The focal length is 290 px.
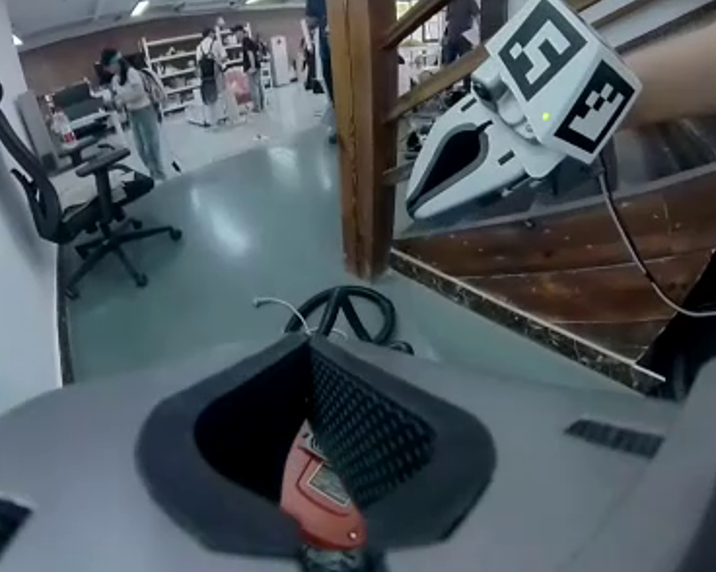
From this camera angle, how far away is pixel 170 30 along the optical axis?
3.47 m

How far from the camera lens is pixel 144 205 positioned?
1799mm

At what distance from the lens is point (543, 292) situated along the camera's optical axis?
0.94 m

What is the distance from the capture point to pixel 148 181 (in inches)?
44.15

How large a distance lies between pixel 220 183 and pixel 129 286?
1.17 metres

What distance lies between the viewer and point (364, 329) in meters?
1.06

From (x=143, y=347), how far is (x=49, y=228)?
66.0 centimetres

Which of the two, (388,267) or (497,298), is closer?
(497,298)

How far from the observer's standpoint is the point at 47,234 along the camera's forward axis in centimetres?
84.4

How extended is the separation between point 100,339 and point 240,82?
4609 millimetres

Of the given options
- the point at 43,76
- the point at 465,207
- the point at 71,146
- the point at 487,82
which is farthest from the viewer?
the point at 43,76

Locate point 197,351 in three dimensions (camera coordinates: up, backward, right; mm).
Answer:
(-273, -1035, -586)

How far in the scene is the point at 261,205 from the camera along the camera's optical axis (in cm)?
179.3

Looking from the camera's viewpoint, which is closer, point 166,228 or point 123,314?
point 123,314

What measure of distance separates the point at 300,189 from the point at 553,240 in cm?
157.8

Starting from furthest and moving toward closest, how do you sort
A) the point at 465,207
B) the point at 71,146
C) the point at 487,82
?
1. the point at 71,146
2. the point at 465,207
3. the point at 487,82

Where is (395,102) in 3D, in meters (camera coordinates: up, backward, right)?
(0.532, -0.760, 0.131)

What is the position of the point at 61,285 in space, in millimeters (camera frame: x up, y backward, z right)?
(-110, -1113, -1523)

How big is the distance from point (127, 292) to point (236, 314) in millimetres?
618

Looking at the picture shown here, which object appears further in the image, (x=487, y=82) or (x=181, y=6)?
(x=181, y=6)

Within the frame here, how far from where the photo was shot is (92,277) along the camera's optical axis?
4.095 ft

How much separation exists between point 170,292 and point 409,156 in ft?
6.42

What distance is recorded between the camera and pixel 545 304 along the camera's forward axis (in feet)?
3.15
